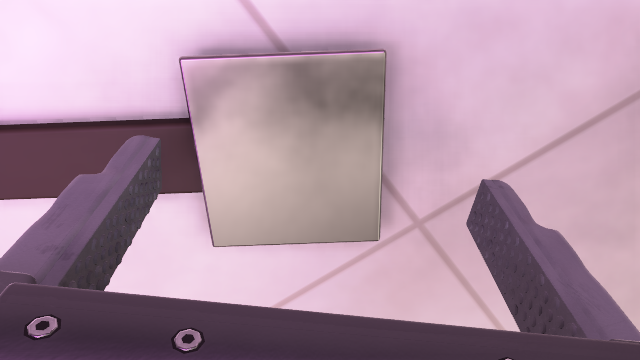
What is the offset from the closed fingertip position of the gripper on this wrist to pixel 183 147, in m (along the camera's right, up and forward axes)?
(-0.055, 0.014, 0.021)

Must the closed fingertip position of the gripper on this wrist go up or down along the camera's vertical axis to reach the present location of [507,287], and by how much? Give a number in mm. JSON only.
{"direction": "down", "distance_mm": 31}

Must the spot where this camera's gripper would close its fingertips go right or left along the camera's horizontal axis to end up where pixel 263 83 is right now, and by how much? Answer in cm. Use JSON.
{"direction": "left", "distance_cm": 2.1}

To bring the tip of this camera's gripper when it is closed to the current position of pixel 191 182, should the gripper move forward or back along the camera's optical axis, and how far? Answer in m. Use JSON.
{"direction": "forward", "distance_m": 0.029}

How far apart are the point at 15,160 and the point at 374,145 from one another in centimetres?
14.5

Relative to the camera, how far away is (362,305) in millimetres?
240

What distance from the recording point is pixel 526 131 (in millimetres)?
194

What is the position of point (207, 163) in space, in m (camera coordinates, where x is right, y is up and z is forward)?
(-0.045, 0.007, 0.187)

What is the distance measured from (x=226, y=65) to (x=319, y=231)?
3.17 inches

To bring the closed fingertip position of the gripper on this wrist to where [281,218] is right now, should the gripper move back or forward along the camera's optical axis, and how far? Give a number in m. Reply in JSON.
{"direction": "forward", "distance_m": 0.035}

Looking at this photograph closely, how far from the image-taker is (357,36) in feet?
0.571

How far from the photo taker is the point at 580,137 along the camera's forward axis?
0.642ft

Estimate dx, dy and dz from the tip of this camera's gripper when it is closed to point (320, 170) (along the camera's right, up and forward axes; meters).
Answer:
(0.000, 0.005, 0.024)

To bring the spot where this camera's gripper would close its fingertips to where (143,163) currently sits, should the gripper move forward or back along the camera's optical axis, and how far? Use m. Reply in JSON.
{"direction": "back", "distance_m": 0.025}

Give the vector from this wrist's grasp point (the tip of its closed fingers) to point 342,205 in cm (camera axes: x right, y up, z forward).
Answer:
(0.9, -1.0, 3.2)

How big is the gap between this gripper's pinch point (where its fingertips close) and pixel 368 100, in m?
0.037

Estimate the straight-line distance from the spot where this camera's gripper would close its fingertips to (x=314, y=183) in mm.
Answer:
27

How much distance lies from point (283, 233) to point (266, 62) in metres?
0.075

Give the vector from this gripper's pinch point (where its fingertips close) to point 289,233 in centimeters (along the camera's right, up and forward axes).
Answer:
(-1.4, -2.2, 3.9)

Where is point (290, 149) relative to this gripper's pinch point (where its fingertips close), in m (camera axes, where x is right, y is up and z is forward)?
(-0.012, 0.013, 0.019)
